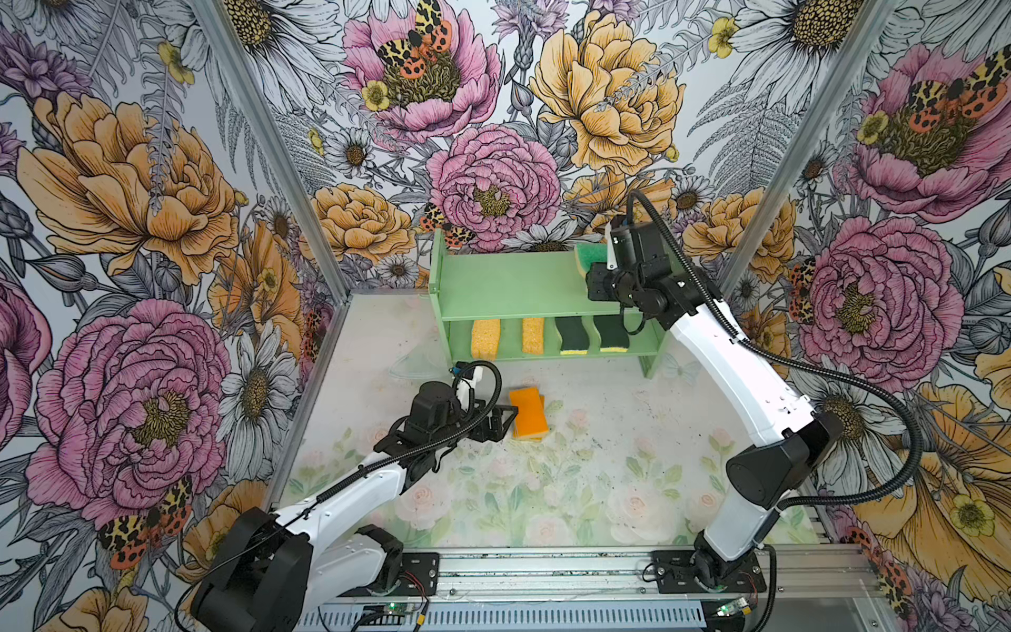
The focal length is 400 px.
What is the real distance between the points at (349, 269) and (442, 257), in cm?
44.9
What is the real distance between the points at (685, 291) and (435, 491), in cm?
65.3
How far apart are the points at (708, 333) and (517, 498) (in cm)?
55.0
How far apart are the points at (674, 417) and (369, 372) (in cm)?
78.5
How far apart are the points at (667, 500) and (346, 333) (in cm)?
93.2
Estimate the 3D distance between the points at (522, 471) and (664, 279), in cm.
55.2
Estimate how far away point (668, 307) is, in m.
0.528
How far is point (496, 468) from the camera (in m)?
0.891
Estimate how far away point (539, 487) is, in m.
0.862
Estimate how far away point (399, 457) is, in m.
0.570
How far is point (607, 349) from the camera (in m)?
0.932
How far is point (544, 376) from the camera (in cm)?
105.3
